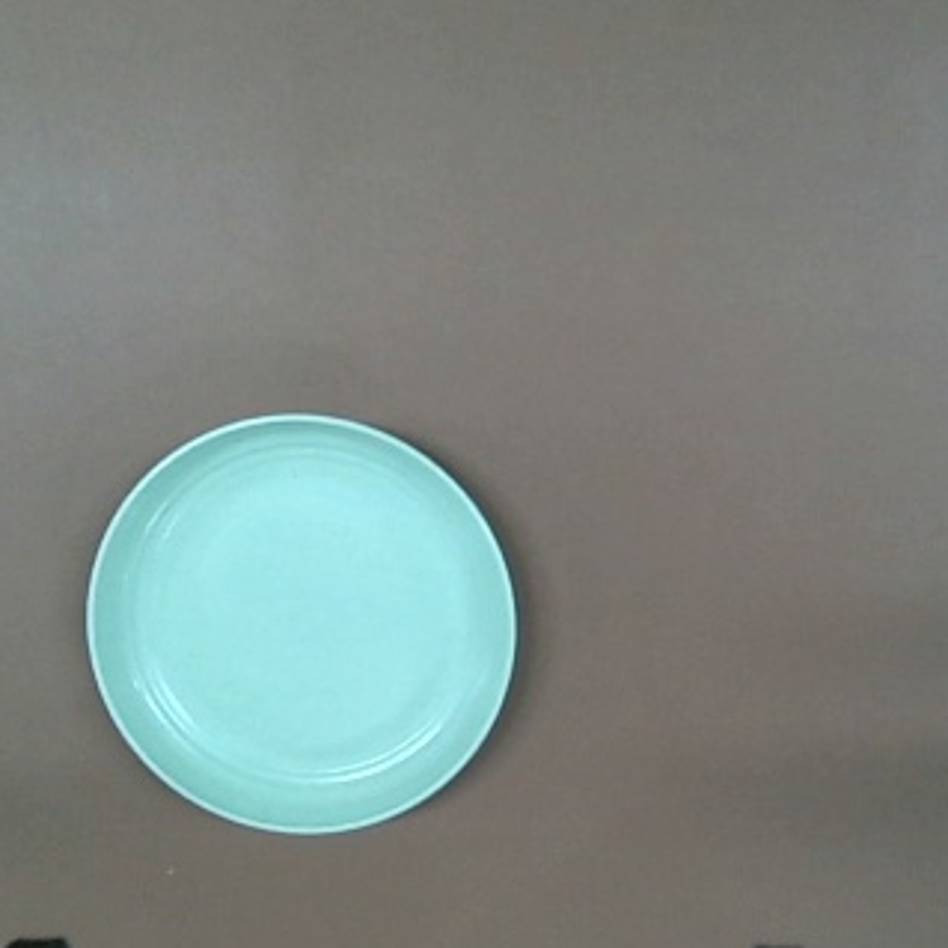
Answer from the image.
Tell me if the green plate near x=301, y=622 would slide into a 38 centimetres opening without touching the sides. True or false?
true
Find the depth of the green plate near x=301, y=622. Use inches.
21.7 inches
